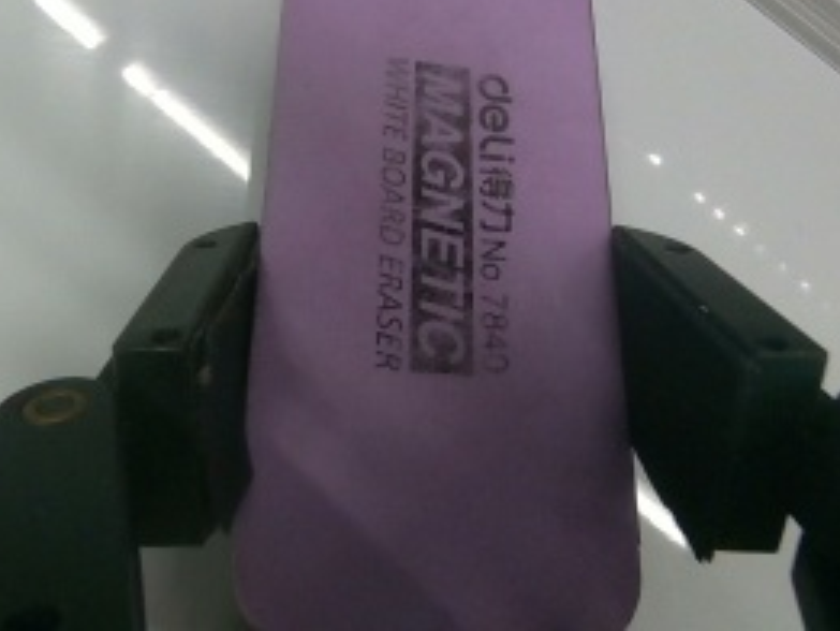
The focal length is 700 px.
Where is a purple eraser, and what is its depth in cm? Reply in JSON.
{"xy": [436, 513], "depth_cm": 7.7}
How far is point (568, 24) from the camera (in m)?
0.095
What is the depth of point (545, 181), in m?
0.088
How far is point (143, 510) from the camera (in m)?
0.071
